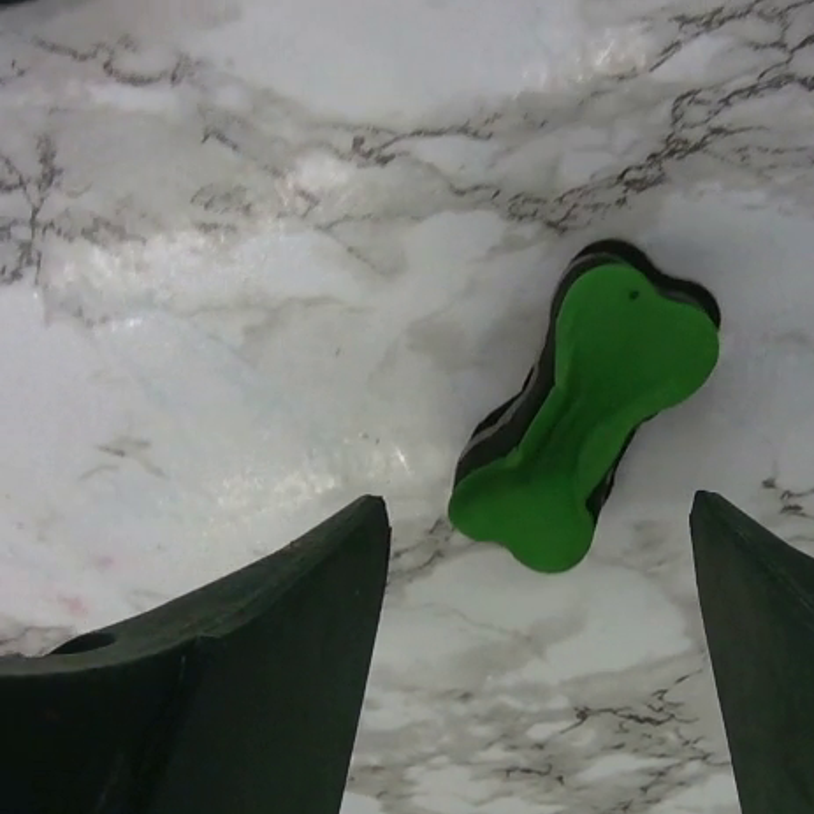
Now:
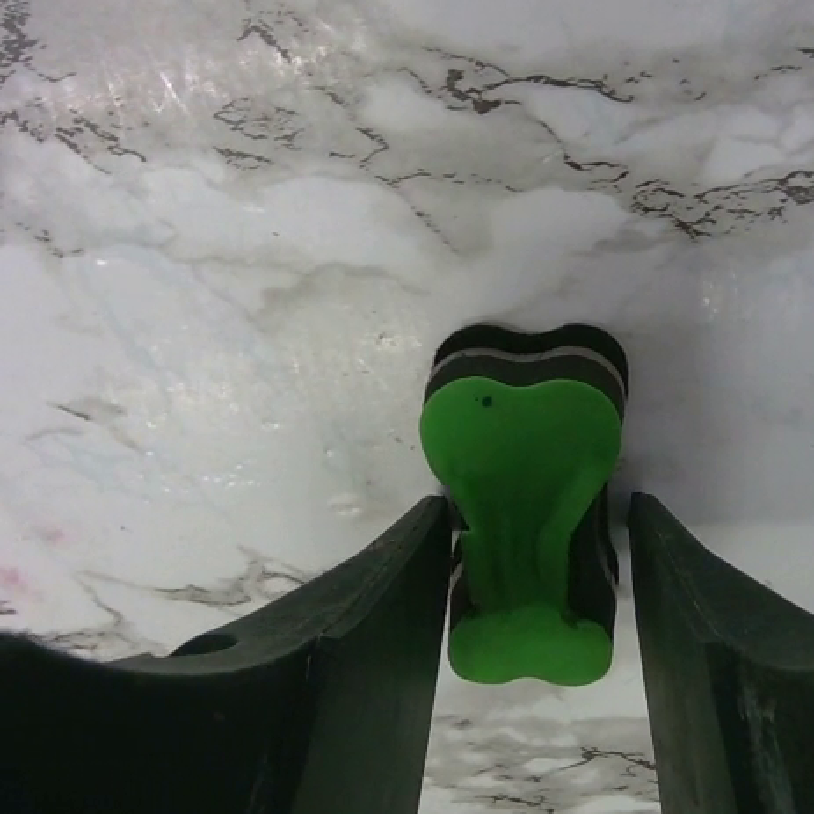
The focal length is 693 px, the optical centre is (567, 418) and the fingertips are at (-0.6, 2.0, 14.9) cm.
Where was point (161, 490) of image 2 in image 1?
[184, 508]
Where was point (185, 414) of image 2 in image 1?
[196, 438]
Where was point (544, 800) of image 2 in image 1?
[552, 768]
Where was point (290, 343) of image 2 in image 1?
[269, 367]
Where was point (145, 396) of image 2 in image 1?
[164, 429]
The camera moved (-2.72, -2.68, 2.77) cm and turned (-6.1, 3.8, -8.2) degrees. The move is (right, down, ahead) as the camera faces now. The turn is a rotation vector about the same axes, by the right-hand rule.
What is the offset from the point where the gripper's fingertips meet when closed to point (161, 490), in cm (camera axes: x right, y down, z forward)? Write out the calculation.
In image 1: (184, 508)
Lens distortion: small
With the camera's turn undone = (184, 508) rotated by (6.1, -3.8, 8.2) degrees = (119, 375)
Disparity in y = 375 − 490 = -115 px
Pixels from centre = 375 − 418 = -43 px
Depth = (focal length × move down − pixels from centre × move ahead) / disparity = (693 × (-2.68) − (-43) × 2.77) / (-115) = (-1857.24 − (-119.11)) / (-115) = -1738.13 / (-115) = 15.1 cm
Right of the camera ≈ -9.0 cm
Down from the camera ≈ 1.6 cm
From the fingertips = (right, down, depth) − fingertips = (-9.0, 1.6, 15.1) − (-0.6, 2.0, 14.9) = (-8.4, -0.4, 0.2) cm
Between the fingers? no
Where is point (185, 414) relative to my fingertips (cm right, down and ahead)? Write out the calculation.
In image 1: (196, 438)
Lens distortion: small
With the camera's turn undone = (196, 438) rotated by (6.1, -3.8, 8.2) degrees = (138, 305)
Disparity in y = 305 − 414 = -109 px
Pixels from centre = 305 − 418 = -113 px
Depth = (focal length × move down − pixels from centre × move ahead) / disparity = (693 × (-2.68) − (-113) × 2.77) / (-109) = (-1857.24 − (-313.01)) / (-109) = -1544.23 / (-109) = 14.2 cm
Right of the camera = (x − centre x) × depth / focal length = (185 − 567) × 14.2 / 693 = -7.8 cm
Down from the camera = (y − centre y) × depth / focal length = (414 − 418) × 14.2 / 693 = -0.1 cm
From the fingertips = (right, down, depth) − fingertips = (-7.8, -0.1, 14.2) − (-0.6, 2.0, 14.9) = (-7.2, -2.1, -0.7) cm
Between the fingers? no
